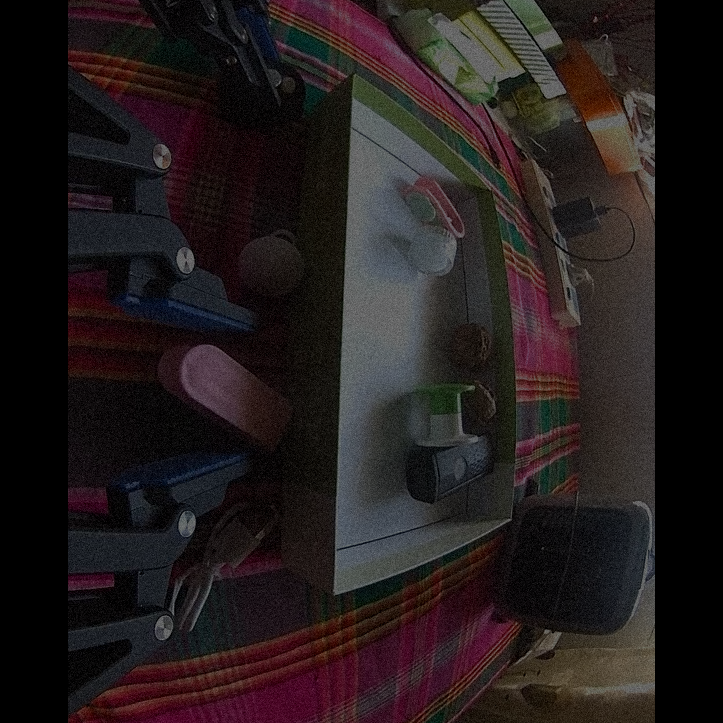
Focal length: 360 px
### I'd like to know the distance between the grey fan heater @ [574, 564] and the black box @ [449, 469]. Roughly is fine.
Around 0.16m

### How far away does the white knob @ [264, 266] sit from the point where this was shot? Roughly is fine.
Around 0.12m

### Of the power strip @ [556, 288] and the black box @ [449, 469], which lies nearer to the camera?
The black box

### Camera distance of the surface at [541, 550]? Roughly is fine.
Around 0.23m

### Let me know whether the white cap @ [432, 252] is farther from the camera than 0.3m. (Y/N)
N

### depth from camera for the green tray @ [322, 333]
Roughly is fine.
Around 0.12m

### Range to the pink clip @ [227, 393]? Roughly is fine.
Around 0.10m

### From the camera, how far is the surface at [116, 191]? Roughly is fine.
Around 0.06m

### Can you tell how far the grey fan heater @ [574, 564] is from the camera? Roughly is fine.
Around 0.20m

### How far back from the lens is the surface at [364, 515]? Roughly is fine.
Around 0.16m

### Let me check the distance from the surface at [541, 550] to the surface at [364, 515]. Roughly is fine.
Around 0.17m

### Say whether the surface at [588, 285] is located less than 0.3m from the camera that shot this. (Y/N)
N

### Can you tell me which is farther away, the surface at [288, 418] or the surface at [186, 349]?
The surface at [288, 418]

